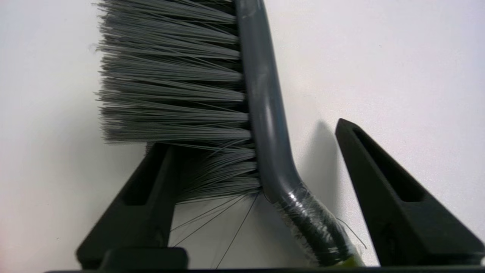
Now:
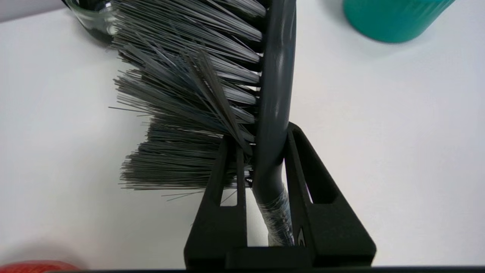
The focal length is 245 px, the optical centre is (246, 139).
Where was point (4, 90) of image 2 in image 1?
out of view
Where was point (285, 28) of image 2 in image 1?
moved
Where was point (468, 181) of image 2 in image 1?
out of view
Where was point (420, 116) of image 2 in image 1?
out of view
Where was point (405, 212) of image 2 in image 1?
out of view
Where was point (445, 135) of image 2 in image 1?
out of view
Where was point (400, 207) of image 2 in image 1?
out of view
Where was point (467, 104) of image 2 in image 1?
out of view
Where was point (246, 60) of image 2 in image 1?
moved
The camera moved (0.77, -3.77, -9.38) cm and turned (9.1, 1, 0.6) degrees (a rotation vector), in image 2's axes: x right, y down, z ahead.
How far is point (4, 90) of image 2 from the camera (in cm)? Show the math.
In image 1: out of view, so can't triangulate
Estimated depth ≈ 25.6 cm
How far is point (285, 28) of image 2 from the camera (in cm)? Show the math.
In image 1: it moved, so can't triangulate
Estimated depth ≈ 10.4 cm
